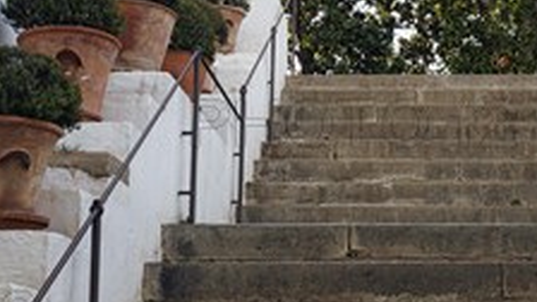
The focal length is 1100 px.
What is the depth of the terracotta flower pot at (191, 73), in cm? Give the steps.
Edges: (163, 67), (209, 67)
True size ≈ 27.6 cm
Size in pixels = 209 - 163 = 46 px
Distance = focal length · true size / size in pixels = 1100 · 27.6 / 46 = 660.0 cm
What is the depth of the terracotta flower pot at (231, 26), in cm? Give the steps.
Edges: (227, 4), (230, 53)
True size ≈ 38.3 cm
Size in pixels = √((230 - 227)² + (53 - 4)²) = 49 px
Distance = focal length · true size / size in pixels = 1100 · 38.3 / 49 = 859.8 cm
